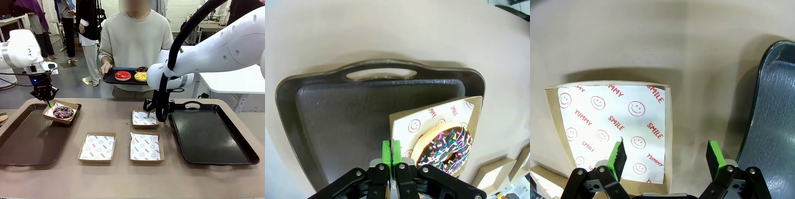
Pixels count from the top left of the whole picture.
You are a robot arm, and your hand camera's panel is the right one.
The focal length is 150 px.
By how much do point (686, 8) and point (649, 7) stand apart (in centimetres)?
3.2

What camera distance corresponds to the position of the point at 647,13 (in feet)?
0.37

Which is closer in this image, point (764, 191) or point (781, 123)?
point (764, 191)

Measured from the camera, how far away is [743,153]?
0.16m

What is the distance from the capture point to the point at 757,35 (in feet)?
0.36

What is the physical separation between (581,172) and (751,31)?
17.7 centimetres

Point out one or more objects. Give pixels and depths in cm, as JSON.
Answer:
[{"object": "dark tray", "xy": [774, 107], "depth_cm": 13.1}, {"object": "empty lined box", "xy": [612, 120], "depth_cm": 15.8}]

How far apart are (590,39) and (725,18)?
0.415 ft

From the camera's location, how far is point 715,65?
0.413 ft

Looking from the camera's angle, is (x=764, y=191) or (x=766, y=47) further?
(x=766, y=47)

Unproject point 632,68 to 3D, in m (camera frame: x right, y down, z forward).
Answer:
(-0.029, -0.032, 0.135)

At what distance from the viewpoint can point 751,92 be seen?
13.2cm

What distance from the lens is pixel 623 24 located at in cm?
11.9

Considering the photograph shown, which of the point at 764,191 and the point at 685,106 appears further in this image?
the point at 685,106

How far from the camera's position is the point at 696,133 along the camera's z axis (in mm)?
156

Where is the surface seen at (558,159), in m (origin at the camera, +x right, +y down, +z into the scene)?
(-0.191, 0.102, 0.210)

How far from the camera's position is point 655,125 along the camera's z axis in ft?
0.51

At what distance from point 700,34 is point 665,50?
3.4 centimetres
